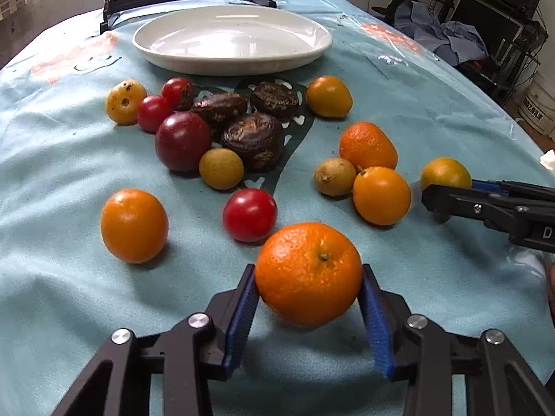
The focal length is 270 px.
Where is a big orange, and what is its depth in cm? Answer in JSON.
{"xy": [308, 266], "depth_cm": 9.7}
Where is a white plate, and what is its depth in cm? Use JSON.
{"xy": [228, 39], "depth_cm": 30.9}
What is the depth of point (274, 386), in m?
0.10
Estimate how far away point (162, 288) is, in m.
0.12
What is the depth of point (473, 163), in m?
0.24
